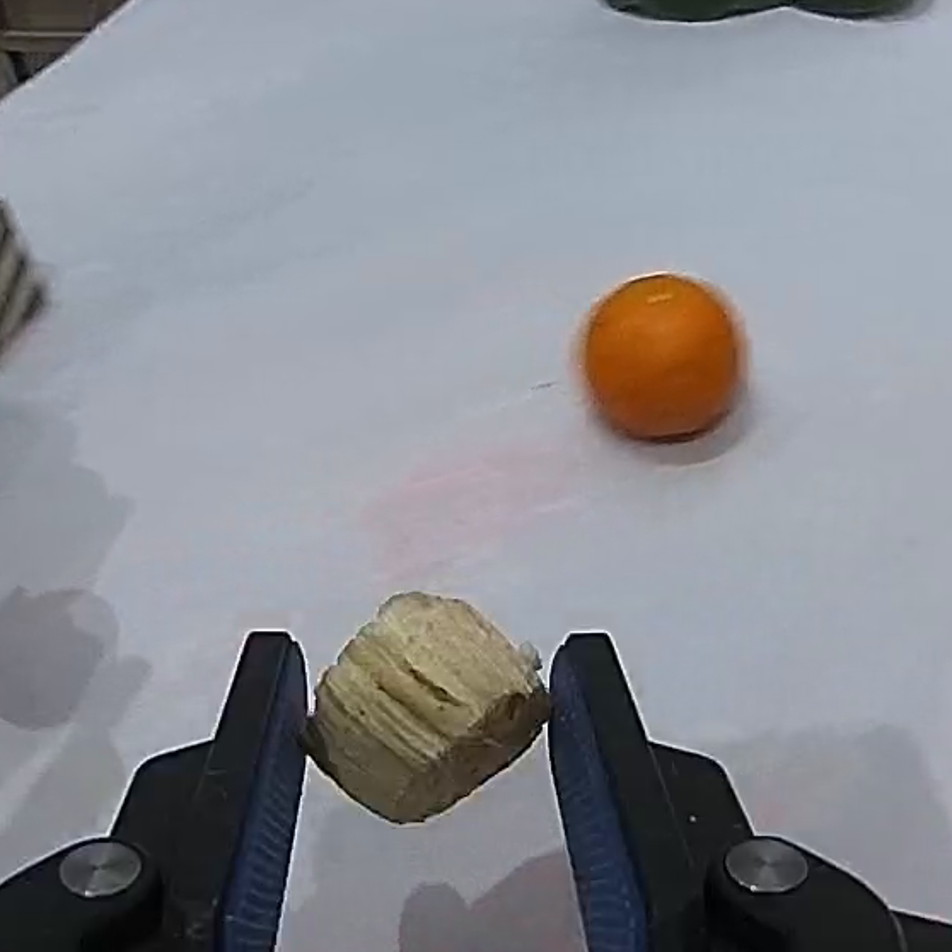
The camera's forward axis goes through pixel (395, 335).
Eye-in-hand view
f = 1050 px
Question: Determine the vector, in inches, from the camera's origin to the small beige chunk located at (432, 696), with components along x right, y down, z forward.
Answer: (0.1, 1.2, 4.3)

